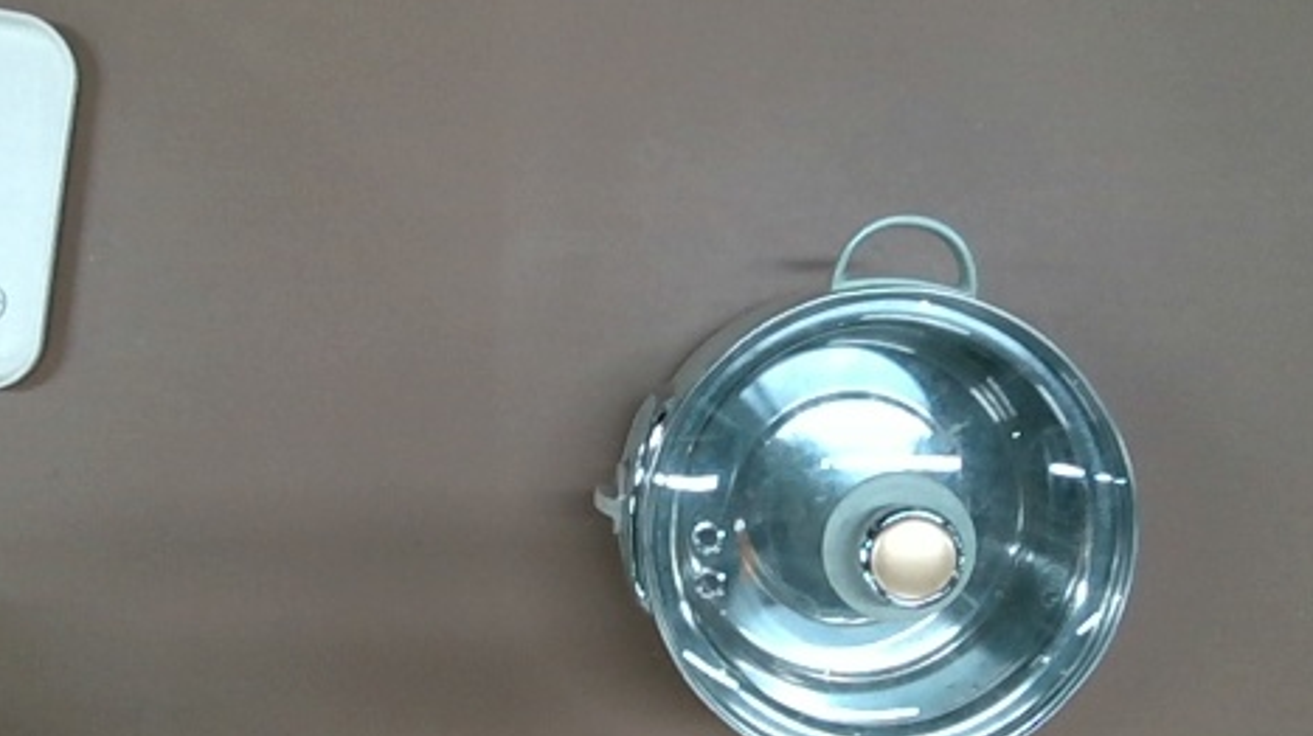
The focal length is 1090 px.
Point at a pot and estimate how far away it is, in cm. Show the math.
Location: (870, 504)
Edges: (731, 323), (1033, 726)
Apparent size = sqrt((1033 - 731)^2 + (726 - 323)^2) = 504 px
Real size ≈ 24.8 cm
Depth = focal length * real size / apparent size = 1090 * 24.8 / 504 = 53.6 cm
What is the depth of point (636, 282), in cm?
64.4
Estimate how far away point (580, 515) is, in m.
0.655
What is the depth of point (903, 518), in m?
0.478
